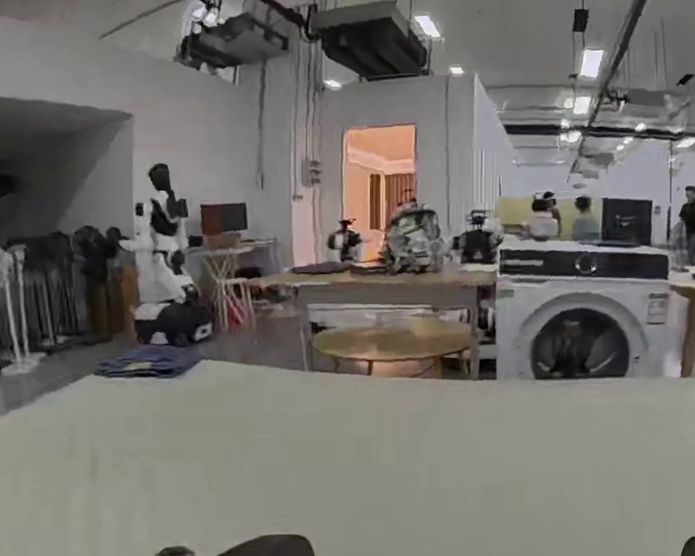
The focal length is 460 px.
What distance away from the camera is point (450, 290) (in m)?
1.671

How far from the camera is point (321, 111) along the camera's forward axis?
6973 millimetres

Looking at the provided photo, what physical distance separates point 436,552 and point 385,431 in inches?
13.58

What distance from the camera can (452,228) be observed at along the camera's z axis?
6.413 meters

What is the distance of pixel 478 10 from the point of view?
7.918m

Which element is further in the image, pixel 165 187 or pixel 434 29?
pixel 434 29

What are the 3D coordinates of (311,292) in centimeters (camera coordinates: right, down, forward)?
(-14.3, 5.4, 186.0)

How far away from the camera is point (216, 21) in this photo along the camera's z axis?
5.352 m

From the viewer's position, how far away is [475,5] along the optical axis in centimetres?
774.2

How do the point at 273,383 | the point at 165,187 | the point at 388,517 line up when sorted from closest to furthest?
the point at 388,517, the point at 273,383, the point at 165,187

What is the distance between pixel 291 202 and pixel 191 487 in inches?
237.57

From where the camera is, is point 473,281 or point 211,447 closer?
point 211,447

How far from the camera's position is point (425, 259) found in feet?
5.776

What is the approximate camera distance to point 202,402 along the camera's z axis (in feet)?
3.271

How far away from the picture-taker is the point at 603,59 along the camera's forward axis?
249.00 inches

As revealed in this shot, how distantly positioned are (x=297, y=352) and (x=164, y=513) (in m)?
3.065

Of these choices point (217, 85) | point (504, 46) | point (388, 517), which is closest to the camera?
point (388, 517)

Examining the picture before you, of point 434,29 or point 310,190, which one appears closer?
point 310,190

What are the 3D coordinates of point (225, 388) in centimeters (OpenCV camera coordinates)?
(-30.3, 25.3, 108.7)

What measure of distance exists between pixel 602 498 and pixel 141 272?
5.302m

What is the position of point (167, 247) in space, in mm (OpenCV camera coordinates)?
(-1621, -291, 4025)

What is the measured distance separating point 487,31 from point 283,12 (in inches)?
193.37

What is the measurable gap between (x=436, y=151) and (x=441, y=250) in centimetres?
496.8
